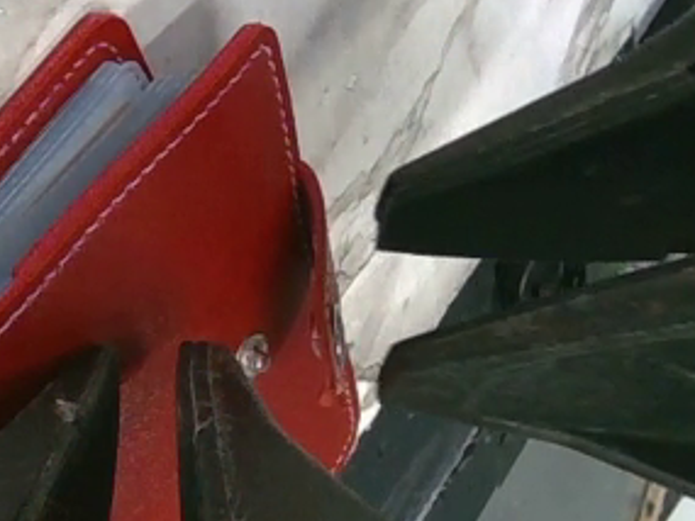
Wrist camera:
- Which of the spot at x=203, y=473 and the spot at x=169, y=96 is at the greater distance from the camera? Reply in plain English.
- Looking at the spot at x=203, y=473 and the spot at x=169, y=96, the one further back is the spot at x=169, y=96.
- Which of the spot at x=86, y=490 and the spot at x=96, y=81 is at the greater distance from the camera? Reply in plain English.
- Looking at the spot at x=86, y=490 and the spot at x=96, y=81, the one further back is the spot at x=96, y=81.
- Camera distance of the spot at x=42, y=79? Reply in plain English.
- The spot at x=42, y=79 has a depth from the camera of 0.138m.
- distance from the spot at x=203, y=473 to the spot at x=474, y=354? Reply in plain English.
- A string stretched from the spot at x=203, y=473 to the spot at x=474, y=354 would measure 0.058m.
